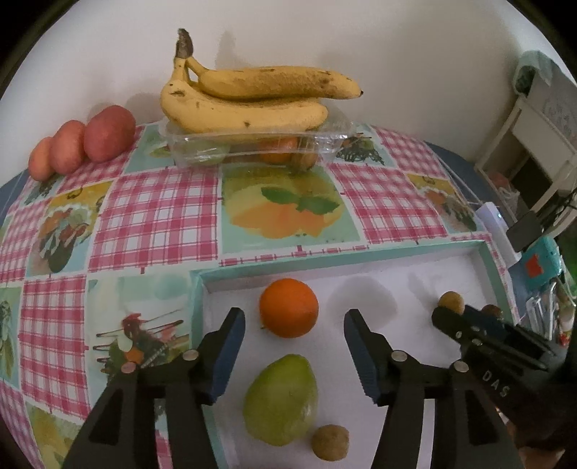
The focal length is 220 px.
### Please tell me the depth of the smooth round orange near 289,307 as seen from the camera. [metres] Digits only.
0.119

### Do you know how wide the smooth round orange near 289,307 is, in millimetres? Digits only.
35

